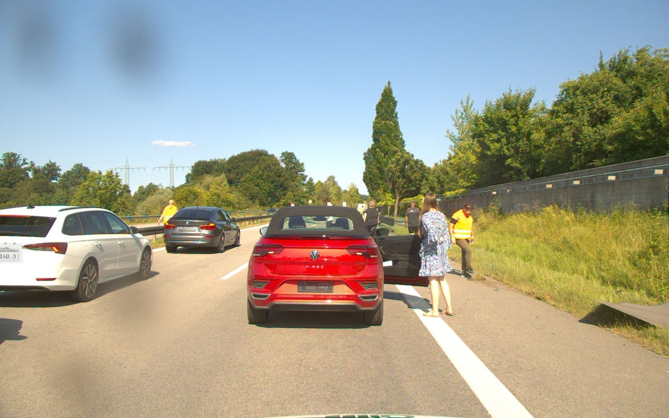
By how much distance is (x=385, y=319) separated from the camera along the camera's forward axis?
24.6 ft

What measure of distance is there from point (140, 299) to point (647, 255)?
10.4 meters

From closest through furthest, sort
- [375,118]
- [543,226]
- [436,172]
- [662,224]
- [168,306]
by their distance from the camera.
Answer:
1. [168,306]
2. [662,224]
3. [543,226]
4. [436,172]
5. [375,118]

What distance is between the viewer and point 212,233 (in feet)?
58.6

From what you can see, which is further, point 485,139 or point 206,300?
point 485,139

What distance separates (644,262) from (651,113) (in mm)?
7259

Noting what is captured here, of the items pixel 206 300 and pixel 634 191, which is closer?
pixel 206 300

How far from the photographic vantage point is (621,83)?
21.4 meters

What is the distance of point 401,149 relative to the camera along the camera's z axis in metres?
64.8

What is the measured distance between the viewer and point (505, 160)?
104 feet

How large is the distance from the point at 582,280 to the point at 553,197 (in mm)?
12109

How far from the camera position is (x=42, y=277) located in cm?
795

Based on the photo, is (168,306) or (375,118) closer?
(168,306)

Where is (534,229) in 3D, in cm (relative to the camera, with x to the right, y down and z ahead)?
(722, 82, 2086)

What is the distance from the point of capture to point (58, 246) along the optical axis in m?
8.32

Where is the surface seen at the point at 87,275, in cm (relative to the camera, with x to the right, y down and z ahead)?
(-398, 104, 887)

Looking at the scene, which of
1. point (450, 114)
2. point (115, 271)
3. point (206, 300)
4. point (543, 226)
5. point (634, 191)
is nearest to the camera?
point (206, 300)

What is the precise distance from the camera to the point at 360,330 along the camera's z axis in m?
6.83

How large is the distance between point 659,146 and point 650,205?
9.57 ft

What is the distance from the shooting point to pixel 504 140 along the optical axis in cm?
2929

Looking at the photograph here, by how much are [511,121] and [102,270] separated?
24.6m

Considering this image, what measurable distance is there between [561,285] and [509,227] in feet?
45.3

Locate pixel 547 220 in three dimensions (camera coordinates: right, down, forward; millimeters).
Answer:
(7437, 511, 20150)
